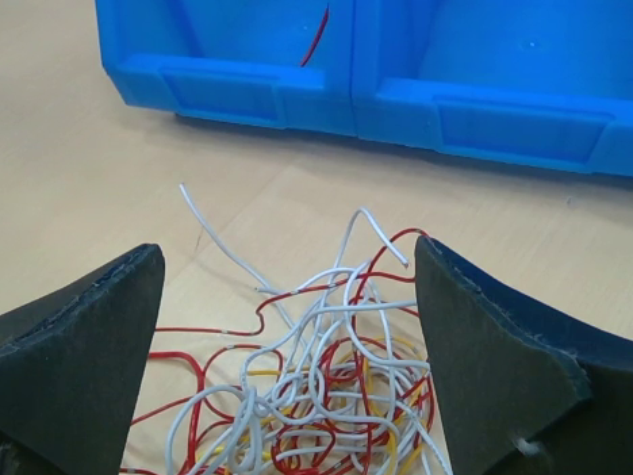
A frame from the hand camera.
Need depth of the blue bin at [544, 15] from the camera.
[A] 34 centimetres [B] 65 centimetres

A

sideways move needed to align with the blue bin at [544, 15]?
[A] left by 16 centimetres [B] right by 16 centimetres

B

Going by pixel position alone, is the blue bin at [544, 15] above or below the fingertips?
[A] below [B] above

B

